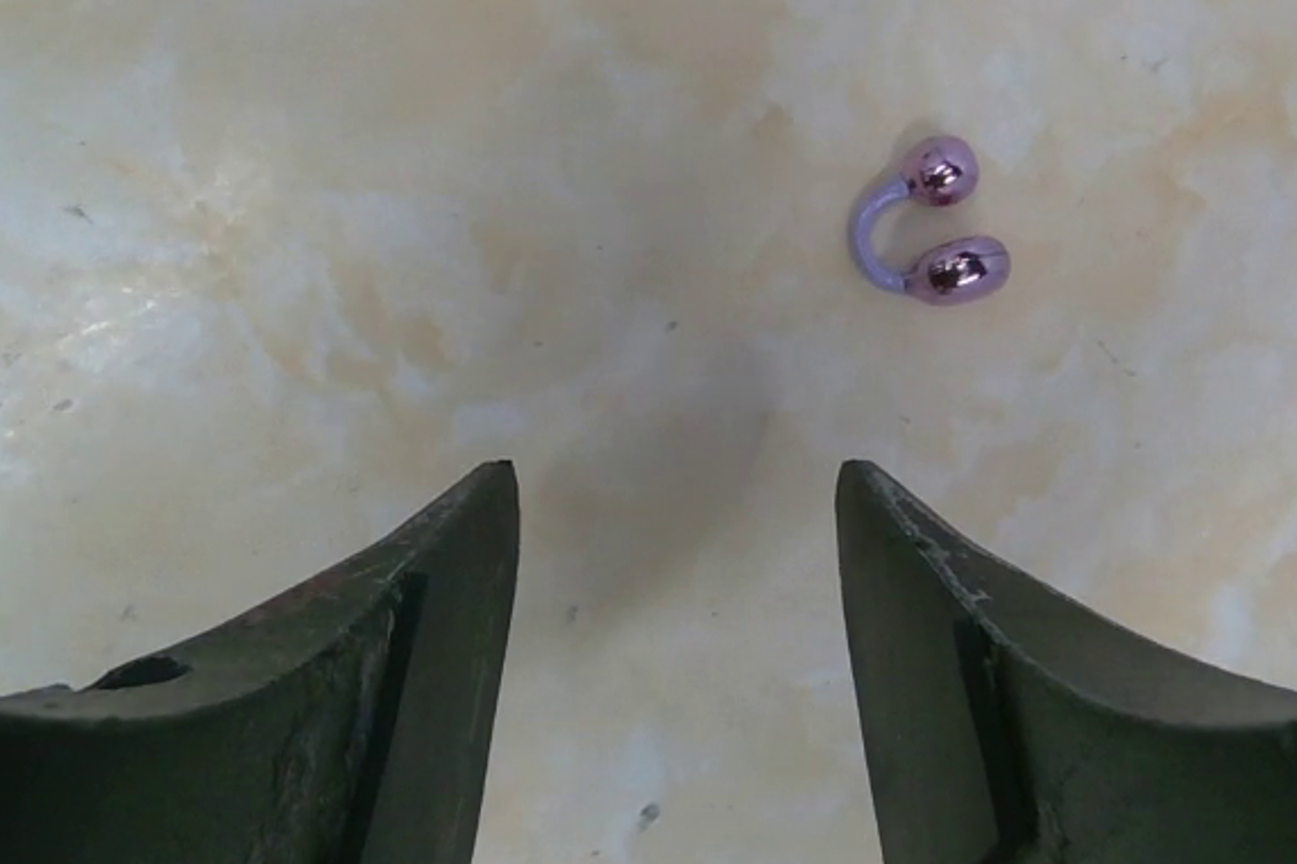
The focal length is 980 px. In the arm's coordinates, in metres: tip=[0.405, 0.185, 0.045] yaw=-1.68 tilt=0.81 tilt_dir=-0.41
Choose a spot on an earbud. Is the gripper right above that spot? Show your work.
Earbud: at (960, 273)
Going straight down, the gripper lands at: (634, 447)
Gap right in the image: about 0.060 m
Gap up in the image: about 0.031 m
Image right, in the arm's axes = (cos(yaw), sin(yaw)) = (cos(-1.68), sin(-1.68)) = (-0.109, -0.994)
Image up, in the arm's axes = (-sin(yaw), cos(yaw)) = (0.994, -0.109)
Move = gap right * image right + gap up * image up = 0.060 * (-0.109, -0.994) + 0.031 * (0.994, -0.109) = (0.024, -0.063) m
Target = tip + move = (0.405, 0.185) + (0.024, -0.063) = (0.429, 0.122) m
Distance to move = sqrt(0.024^2 + (-0.063)^2) = 0.067 m
Lined up (within 0.02 m)? 0.067 >= 0.02, so no
